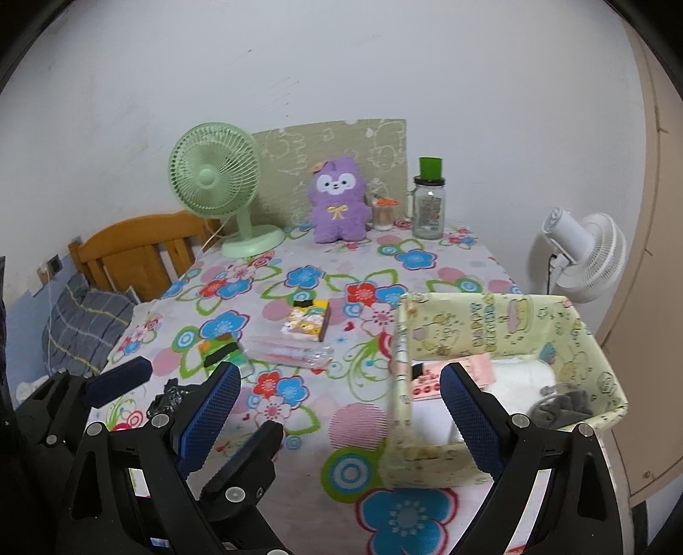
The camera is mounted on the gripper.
Q: I'm trying to figure out how much farther back point 515,160 is than point 471,323. Any idea?
A: 31.6 cm
Q: From the white roll near 525,376, how far is point 271,240?
A: 58.3 cm
Q: How much depth separates the cream fabric basket near 427,461 from the pink packet near 427,387?
A: 12.3 cm
Q: In three-dimensional space, how far apart are the cream fabric basket near 427,461 and the pink packet near 427,387?
A: 12.9 cm
Q: Determine whether the white roll near 525,376 or point 484,112 is closer to the camera.
A: The white roll near 525,376
Q: If you measured from the camera, would point 440,418 or point 173,233 be closer?
A: Point 440,418
Q: what depth is point 489,135 at
A: 52.9 cm
Q: What's the depth of point 271,240 in this frame?
A: 62.0 cm
